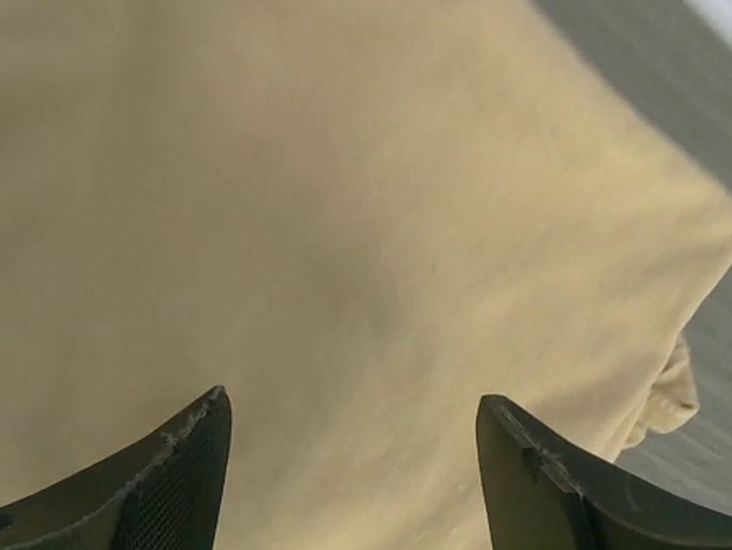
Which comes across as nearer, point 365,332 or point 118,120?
point 118,120

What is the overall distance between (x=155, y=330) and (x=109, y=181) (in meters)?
0.042

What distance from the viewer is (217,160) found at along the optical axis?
0.598 feet

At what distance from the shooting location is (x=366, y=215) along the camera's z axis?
0.648ft

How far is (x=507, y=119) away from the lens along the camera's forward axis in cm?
21.3

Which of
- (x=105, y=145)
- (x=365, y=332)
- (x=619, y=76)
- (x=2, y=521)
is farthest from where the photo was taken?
(x=619, y=76)

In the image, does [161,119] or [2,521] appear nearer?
[2,521]

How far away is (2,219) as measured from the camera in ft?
0.540

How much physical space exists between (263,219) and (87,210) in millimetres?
47

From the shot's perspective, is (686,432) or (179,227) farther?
(686,432)

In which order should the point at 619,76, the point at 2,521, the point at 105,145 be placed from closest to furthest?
the point at 2,521
the point at 105,145
the point at 619,76

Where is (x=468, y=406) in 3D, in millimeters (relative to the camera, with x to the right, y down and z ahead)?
(34, 44, 212)

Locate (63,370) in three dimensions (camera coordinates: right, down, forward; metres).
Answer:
(-0.081, 0.025, 0.170)

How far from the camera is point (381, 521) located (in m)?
0.203

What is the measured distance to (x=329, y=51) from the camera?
0.192 m

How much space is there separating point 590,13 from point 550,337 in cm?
11.0

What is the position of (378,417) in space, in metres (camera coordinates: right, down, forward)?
(0.004, 0.045, 0.202)

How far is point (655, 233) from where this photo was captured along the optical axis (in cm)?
23.7

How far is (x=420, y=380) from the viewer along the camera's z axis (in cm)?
20.6

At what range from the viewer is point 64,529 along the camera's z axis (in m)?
0.068

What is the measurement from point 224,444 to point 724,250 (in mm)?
209

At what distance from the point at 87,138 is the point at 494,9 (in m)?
0.129

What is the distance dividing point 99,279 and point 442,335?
104 millimetres
